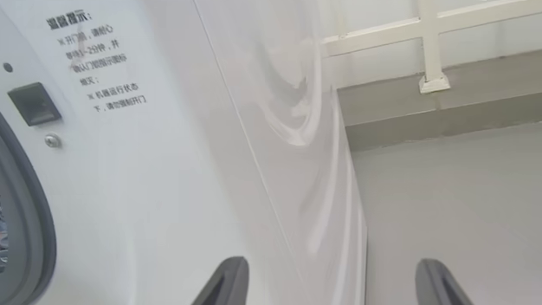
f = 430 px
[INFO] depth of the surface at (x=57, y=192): 279 mm
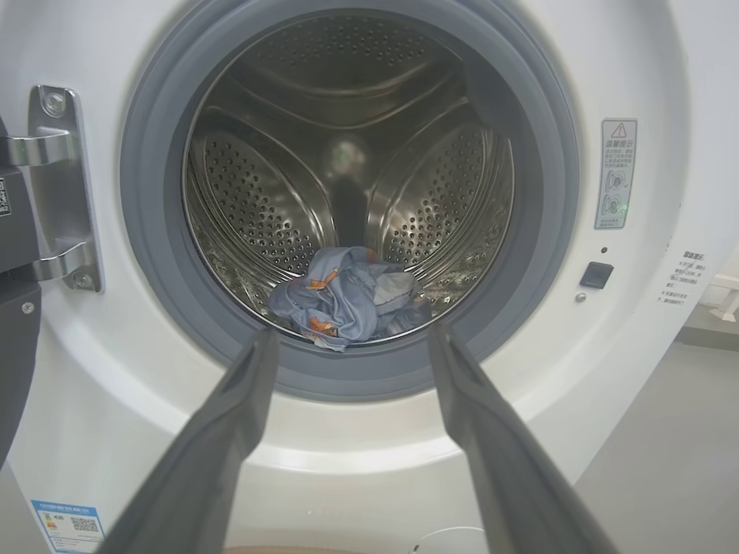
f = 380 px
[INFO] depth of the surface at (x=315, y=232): 554 mm
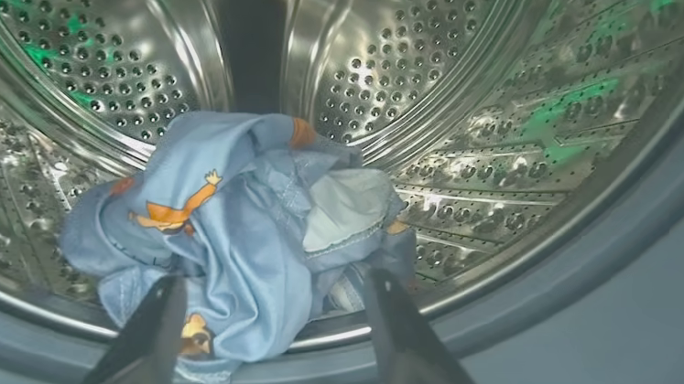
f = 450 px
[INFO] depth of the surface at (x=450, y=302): 220 mm
